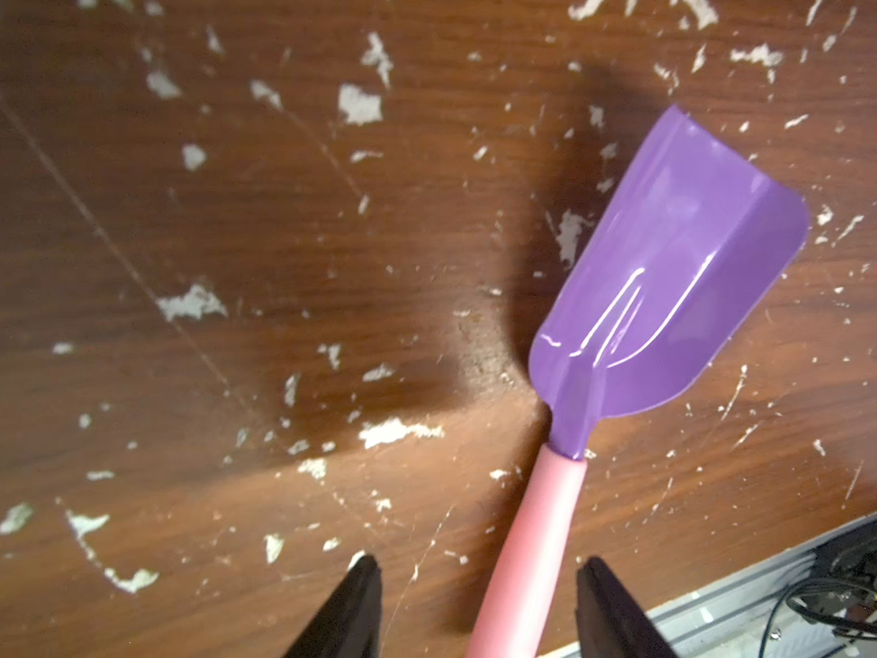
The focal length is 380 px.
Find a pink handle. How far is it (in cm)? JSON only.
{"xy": [507, 633], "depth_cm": 13.3}
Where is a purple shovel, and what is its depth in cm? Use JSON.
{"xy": [699, 234], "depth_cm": 12.5}
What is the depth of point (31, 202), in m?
0.081
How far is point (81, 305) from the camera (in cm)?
9.0
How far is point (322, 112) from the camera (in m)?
0.092
